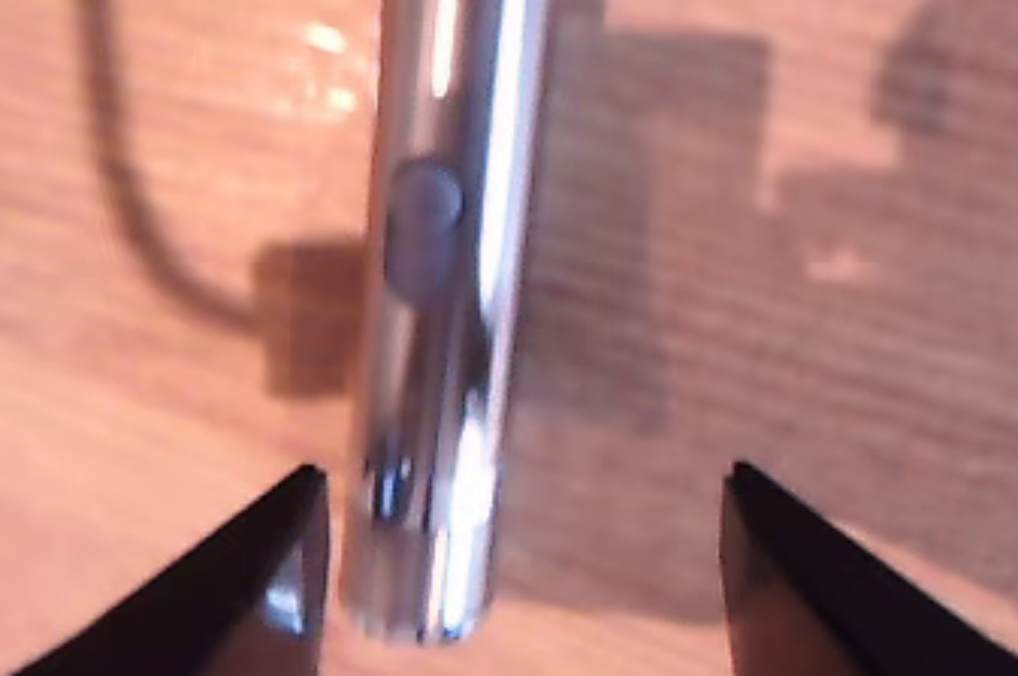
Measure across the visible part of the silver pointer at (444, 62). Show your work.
Real span ≈ 1.5 cm
Endpoints: (382, 58), (542, 70)
Span in pixels = √((542 − 382)² + (70 − 58)²) = 160 px
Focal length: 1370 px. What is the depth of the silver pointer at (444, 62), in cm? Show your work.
Depth = focal length × real span ÷ span in pixels = 1370 × 1.5 ÷ 160 = 12.8 cm
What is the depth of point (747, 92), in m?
0.134
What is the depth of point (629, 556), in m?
0.150
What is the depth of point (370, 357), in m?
0.135
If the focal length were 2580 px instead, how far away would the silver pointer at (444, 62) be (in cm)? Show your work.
Depth = focal length × real span ÷ span in pixels = 2580 × 1.5 ÷ 160 = 24.2 cm
